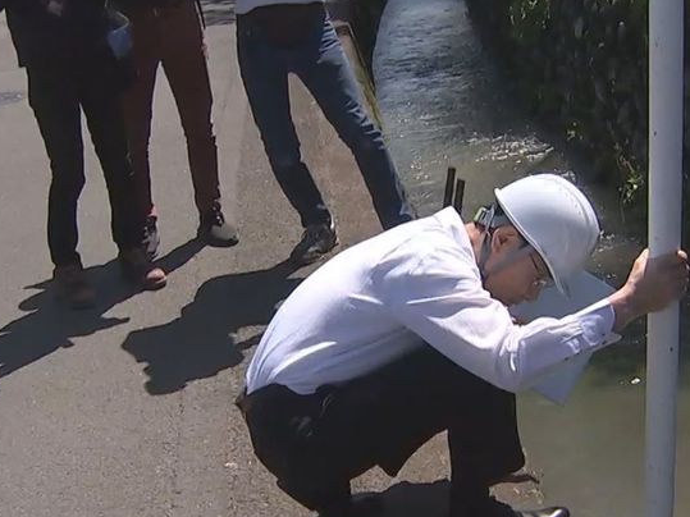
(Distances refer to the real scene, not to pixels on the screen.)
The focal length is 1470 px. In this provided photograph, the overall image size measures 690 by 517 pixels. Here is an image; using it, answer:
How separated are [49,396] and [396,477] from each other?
1505 millimetres

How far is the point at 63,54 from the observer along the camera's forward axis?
222 inches

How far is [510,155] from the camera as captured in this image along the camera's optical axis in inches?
393

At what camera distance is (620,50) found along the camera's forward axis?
8.30 meters

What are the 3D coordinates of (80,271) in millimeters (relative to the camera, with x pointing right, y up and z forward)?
(-1068, -55, 6044)

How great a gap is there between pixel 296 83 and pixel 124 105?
11.1 ft

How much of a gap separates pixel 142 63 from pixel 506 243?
10.8 ft

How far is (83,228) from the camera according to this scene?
7.08 meters

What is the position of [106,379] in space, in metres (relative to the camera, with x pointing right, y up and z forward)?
(-0.83, -0.42, 5.22)

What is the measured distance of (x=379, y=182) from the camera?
19.3 ft

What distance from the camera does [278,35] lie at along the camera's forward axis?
19.2 feet

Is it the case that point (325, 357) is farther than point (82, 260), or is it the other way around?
point (82, 260)

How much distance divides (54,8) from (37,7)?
0.20 ft

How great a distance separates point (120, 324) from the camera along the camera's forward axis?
5.76 meters

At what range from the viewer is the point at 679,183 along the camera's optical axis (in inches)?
123

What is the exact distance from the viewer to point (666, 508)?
3.39 metres

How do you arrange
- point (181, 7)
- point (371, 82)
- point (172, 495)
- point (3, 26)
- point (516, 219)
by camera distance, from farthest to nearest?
point (3, 26) > point (371, 82) > point (181, 7) > point (172, 495) > point (516, 219)

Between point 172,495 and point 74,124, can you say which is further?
point 74,124

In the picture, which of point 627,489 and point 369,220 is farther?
point 369,220

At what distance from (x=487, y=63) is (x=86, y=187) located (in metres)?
6.48

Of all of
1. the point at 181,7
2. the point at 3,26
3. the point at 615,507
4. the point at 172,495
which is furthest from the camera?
the point at 3,26

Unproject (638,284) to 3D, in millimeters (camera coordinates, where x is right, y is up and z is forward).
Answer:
(634, -57, 3158)

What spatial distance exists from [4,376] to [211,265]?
1225 millimetres
